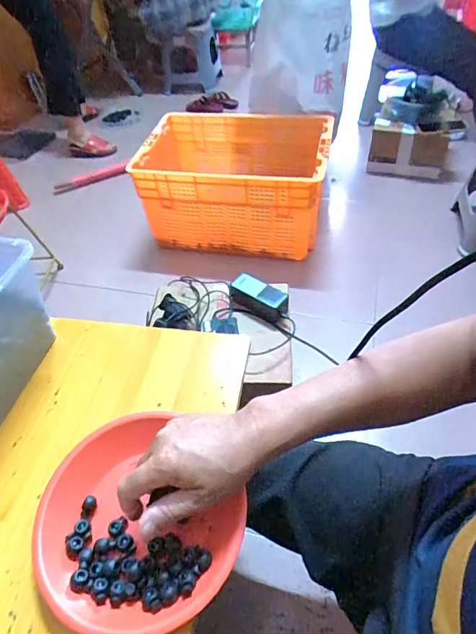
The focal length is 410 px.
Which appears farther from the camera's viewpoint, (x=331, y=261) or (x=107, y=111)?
(x=107, y=111)

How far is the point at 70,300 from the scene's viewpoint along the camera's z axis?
1420mm

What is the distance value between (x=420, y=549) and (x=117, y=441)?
12.57 inches

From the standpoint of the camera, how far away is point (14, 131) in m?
2.127

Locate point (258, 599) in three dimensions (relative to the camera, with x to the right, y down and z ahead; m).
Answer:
(0.038, 0.521, 0.762)

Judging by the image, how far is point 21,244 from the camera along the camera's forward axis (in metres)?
0.473

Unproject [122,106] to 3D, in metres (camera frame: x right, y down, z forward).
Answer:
(-0.621, -1.135, 2.232)

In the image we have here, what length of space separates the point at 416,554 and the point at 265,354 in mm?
457

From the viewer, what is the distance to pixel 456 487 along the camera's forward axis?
448 mm

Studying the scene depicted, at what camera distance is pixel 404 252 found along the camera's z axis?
5.271 feet

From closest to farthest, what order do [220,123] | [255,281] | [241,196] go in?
[255,281], [241,196], [220,123]

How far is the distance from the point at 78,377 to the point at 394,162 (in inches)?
60.62

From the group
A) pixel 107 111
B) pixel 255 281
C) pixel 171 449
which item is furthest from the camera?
pixel 107 111

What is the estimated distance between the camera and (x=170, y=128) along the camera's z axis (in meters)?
1.449

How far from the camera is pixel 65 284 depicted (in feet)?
4.505

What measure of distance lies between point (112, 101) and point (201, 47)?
618mm

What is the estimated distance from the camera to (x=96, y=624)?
0.338 m

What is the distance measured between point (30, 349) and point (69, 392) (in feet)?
0.238

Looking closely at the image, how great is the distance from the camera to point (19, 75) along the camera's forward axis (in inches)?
79.97

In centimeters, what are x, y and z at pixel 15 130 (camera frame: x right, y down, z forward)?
(-114.3, -96.1, 212.3)

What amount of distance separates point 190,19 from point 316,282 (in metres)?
1.811

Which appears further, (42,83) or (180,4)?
(180,4)

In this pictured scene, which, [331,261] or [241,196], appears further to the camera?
[331,261]
